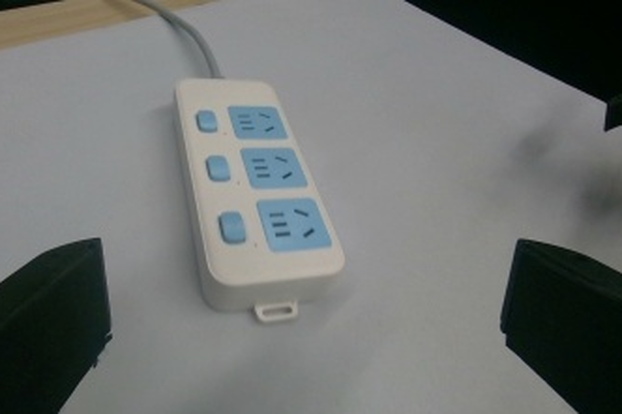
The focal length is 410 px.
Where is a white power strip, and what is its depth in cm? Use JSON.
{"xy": [268, 250], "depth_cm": 20.4}
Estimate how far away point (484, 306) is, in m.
0.25
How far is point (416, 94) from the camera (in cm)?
39.0
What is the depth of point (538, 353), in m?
0.08
